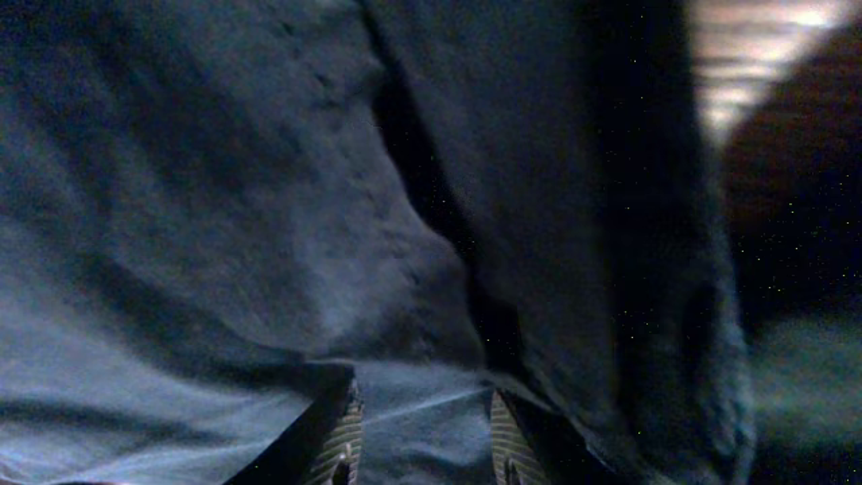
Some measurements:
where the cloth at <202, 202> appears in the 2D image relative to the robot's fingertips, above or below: above
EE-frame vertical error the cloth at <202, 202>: 0.045 meters up
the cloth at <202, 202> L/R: left
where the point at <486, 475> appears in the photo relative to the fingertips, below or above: below
